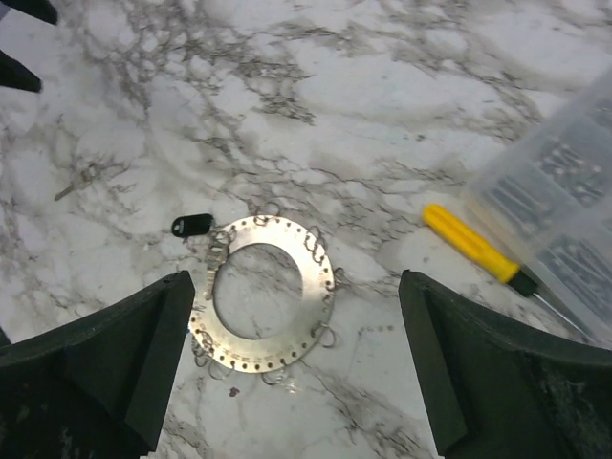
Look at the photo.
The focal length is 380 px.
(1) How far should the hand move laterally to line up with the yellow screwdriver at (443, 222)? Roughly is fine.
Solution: right by 112 millimeters
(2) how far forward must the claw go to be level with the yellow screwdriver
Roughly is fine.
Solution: 114 millimeters
